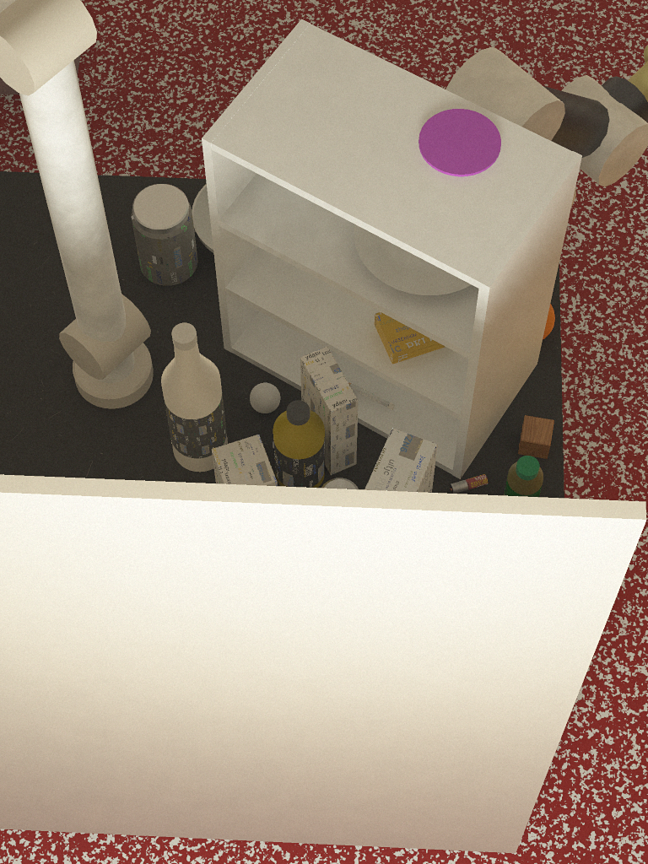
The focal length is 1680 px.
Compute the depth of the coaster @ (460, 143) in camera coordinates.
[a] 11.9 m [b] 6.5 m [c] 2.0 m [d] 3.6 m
c
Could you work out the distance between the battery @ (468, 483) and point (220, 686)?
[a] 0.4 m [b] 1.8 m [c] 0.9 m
a
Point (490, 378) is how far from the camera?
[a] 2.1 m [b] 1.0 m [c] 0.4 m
a
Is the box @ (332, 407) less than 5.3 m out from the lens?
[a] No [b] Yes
b
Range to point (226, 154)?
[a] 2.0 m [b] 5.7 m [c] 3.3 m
a
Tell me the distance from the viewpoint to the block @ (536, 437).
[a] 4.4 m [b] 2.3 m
b
